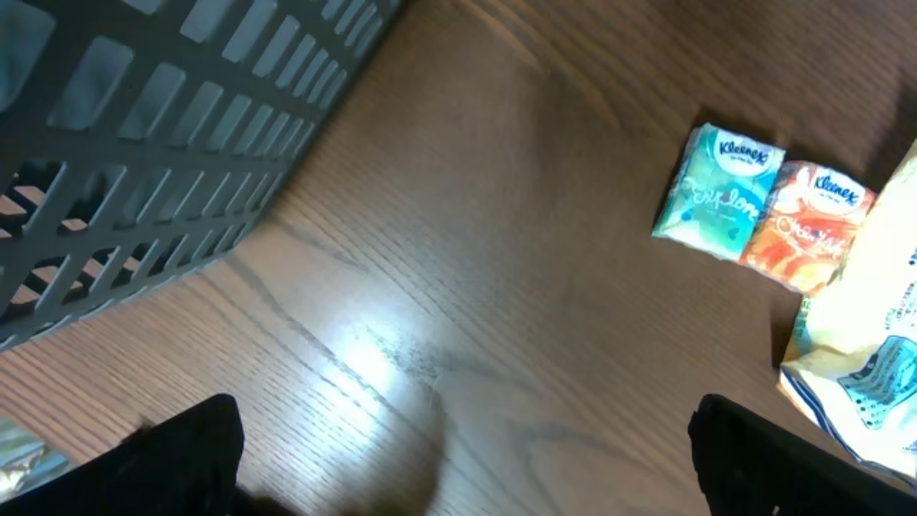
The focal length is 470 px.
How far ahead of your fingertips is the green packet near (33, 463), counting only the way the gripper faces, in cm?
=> That'd be 18.4 centimetres.
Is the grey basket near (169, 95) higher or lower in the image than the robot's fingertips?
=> In the image, the grey basket near (169, 95) appears higher than the robot's fingertips.
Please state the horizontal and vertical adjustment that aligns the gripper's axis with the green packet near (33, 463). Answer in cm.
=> Go 33.7 centimetres left and 23.2 centimetres down.
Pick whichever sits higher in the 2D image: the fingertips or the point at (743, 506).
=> The fingertips are higher in the 2D image.
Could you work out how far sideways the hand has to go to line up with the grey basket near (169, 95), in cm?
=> 9.7 centimetres left.
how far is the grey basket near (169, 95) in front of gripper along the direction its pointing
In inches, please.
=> 3.6 inches or so.
